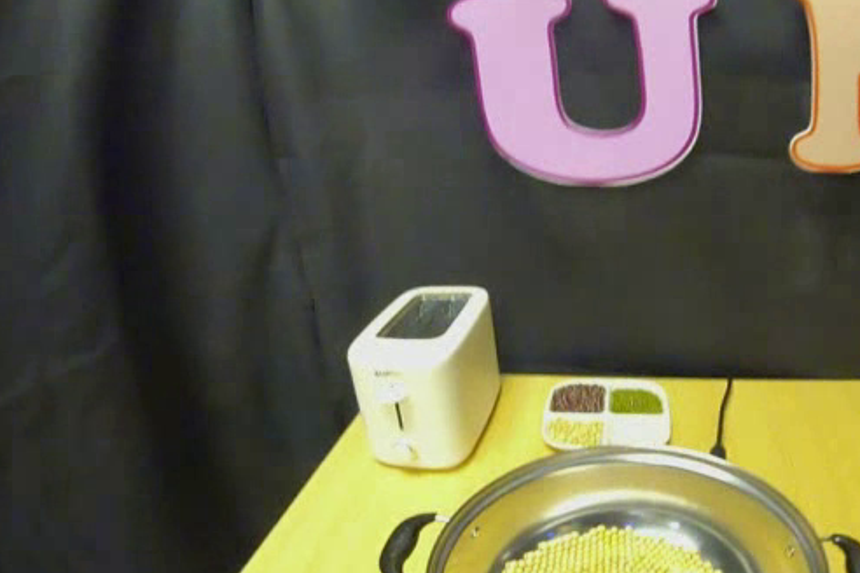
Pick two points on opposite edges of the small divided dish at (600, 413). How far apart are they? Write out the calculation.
Actual size: about 15.9 cm
Edges: (544, 414), (670, 414)
Size in pixels = 670 - 544 = 126 px
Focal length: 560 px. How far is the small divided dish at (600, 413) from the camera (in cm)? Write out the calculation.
Distance from the camera = focal length * actual size / size in pixels = 560 * 15.9 / 126 = 70.7 cm
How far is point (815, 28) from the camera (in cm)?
43.8
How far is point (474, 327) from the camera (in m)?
0.634
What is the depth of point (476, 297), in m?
0.698
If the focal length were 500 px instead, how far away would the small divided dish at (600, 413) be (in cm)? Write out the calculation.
Distance from the camera = focal length * actual size / size in pixels = 500 * 15.9 / 126 = 63.1 cm
